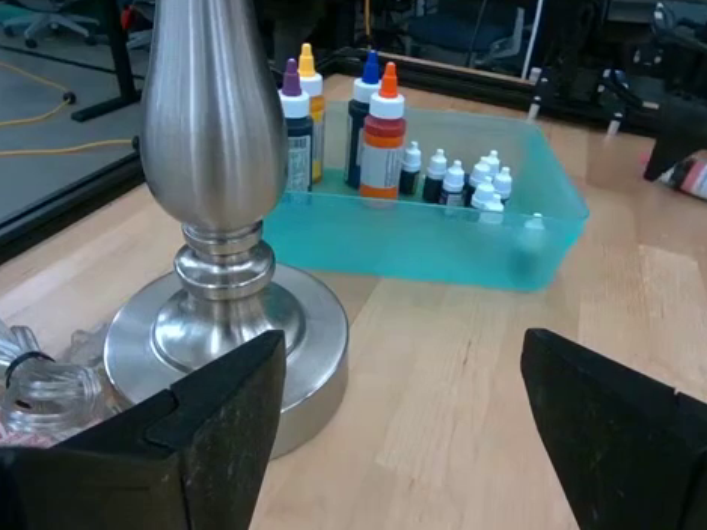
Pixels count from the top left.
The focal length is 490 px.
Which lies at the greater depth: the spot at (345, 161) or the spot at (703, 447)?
spot at (345, 161)
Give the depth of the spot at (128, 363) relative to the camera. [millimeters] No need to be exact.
239
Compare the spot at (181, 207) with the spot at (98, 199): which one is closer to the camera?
spot at (181, 207)
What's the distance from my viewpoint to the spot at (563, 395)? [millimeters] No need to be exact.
92
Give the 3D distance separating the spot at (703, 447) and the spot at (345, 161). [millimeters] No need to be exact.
421
